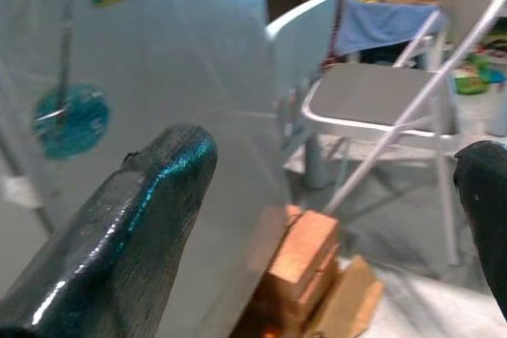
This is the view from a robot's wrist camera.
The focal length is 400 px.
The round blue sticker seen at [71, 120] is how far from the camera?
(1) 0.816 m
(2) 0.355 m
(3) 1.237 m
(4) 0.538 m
2

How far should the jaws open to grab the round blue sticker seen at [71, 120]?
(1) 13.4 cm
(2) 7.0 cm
2

